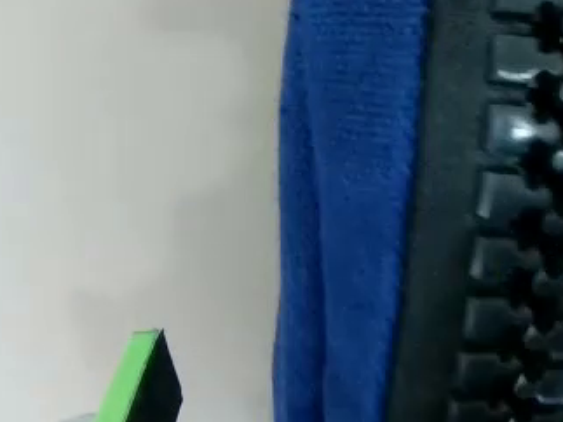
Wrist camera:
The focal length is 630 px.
> Estimate the distance that separates the spot at pixel (548, 363) and the spot at pixel (232, 39). (in meters)
about 0.119 m
> Tell me the depth offset from the spot at pixel (445, 262) to the spot at pixel (232, 39). (in meters)
about 0.087 m
> Roughly how far is the spot at pixel (541, 70) from the spot at pixel (523, 40) in the actual scene, in meters?
about 0.004 m
> Camera-to-spot at pixel (225, 239) range, in meters?
about 0.183 m
> Need depth of the spot at pixel (548, 363) from the camera. (in meters)
about 0.075 m
> Measure how far the spot at pixel (225, 239) and the spot at pixel (445, 262) are from each other. (in meters)
about 0.114 m
> what depth is the spot at pixel (454, 246) at
(in meters)
about 0.074 m
